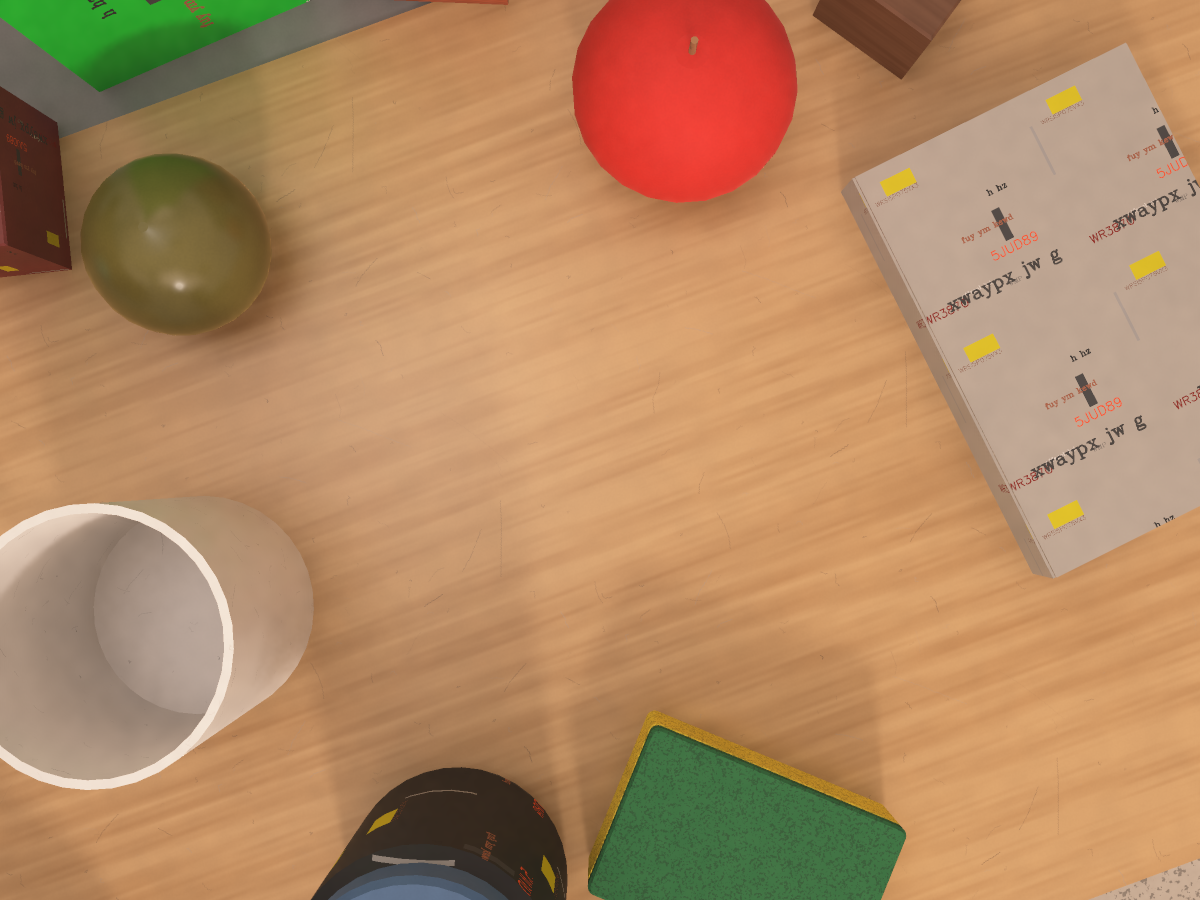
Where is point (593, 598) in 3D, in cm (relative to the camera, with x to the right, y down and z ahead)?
(-0.3, 5.9, 46.2)

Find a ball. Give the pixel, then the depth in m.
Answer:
(176, 244), 0.400 m

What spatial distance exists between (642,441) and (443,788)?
0.501 feet

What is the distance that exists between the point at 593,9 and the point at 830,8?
3.69 inches

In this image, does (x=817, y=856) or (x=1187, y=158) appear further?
(x=1187, y=158)

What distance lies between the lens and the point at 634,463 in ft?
1.519

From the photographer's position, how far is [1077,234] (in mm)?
442

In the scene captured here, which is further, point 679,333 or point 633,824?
point 679,333

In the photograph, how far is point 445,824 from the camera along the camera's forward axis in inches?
15.07

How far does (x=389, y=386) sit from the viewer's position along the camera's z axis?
463mm

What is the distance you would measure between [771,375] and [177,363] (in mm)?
238

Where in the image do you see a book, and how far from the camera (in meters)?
(1056, 303), 0.442 meters

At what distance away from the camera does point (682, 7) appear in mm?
391

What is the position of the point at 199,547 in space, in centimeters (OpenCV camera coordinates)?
(-12.6, 3.1, 36.5)

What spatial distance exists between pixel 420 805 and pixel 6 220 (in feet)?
0.837

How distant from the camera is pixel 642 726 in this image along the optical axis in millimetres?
459

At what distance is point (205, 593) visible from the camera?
458mm

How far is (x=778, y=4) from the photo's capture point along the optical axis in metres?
0.466
